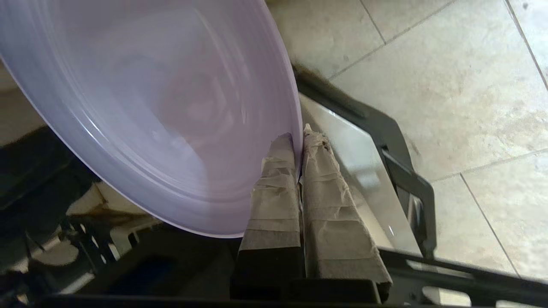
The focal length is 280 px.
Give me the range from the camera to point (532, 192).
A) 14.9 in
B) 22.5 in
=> B
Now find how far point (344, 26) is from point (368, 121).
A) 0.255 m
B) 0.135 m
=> A
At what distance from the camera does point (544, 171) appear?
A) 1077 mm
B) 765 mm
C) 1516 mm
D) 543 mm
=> D
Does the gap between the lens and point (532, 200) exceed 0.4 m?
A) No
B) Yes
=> B
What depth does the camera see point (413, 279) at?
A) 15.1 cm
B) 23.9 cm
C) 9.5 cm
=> B
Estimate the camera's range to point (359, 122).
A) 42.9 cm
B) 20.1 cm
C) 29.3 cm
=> A
